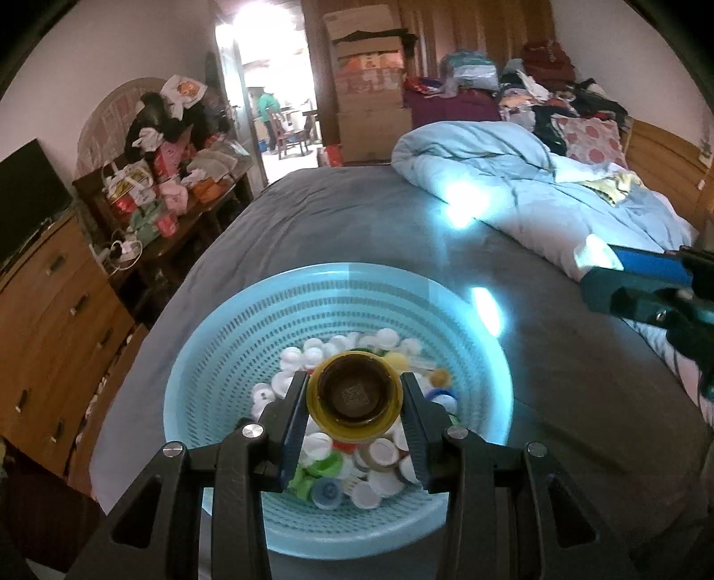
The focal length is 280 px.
Ranking the surface at (429, 483) and the surface at (292, 172) by depth, the farther comes out as the surface at (292, 172).
For the surface at (338, 98) versus the surface at (304, 158), closer to the camera is the surface at (338, 98).
Given the surface at (498, 405) and the surface at (222, 228), the farther one from the lens is the surface at (222, 228).
From the viewpoint of this photo, the surface at (222, 331) is 32 cm away.
